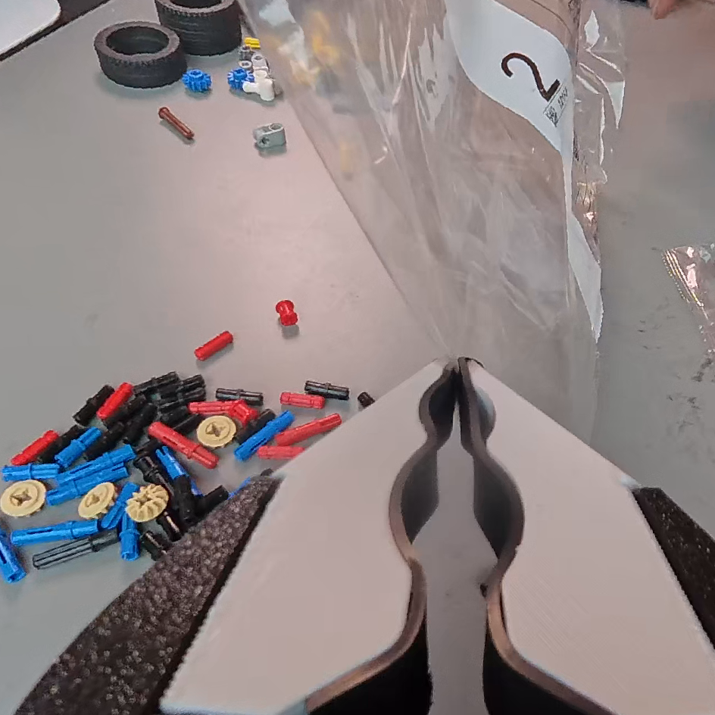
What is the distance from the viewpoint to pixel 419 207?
0.494ft

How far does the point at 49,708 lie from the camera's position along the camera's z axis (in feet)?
0.217

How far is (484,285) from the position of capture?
6.47 inches

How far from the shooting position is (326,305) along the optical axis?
0.266m

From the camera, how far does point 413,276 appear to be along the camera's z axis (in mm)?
148

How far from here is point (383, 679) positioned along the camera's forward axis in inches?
2.56

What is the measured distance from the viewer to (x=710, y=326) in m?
0.255

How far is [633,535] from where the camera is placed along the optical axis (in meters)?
0.079
